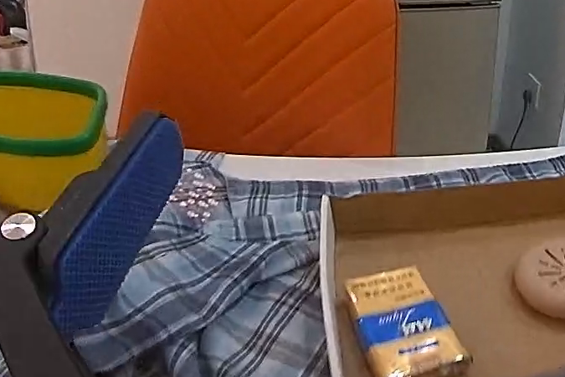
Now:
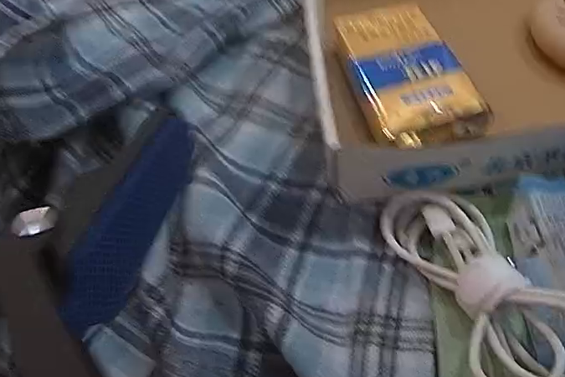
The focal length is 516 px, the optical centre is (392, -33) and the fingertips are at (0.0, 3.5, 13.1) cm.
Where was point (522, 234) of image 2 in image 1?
out of view
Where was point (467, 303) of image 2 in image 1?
out of view
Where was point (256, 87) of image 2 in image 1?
[276, 328]
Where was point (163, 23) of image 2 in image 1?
[194, 266]
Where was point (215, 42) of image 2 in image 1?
[240, 287]
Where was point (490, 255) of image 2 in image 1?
out of view
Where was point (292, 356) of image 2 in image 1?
out of view
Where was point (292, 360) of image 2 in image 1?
out of view
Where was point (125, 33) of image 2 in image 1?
[164, 279]
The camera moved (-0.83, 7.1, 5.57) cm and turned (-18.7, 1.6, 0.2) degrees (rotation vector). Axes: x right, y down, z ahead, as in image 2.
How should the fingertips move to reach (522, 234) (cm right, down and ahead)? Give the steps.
Match in image 1: out of view, so can't triangulate
Estimated depth ≈ 17.7 cm
Right of the camera ≈ 5.1 cm
Down from the camera ≈ 10.4 cm
From the fingertips = (right, down, depth) − fingertips = (5.1, 10.4, 17.7) − (0.0, 3.5, 13.1) = (5.1, 6.9, 4.6) cm
Between the fingers? no
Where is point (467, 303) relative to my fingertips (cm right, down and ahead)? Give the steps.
Match in image 1: out of view, so can't triangulate
Estimated depth ≈ 14.8 cm
Right of the camera ≈ 2.6 cm
Down from the camera ≈ 11.5 cm
From the fingertips = (right, down, depth) − fingertips = (2.6, 11.5, 14.8) − (0.0, 3.5, 13.1) = (2.6, 8.0, 1.7) cm
Between the fingers? no
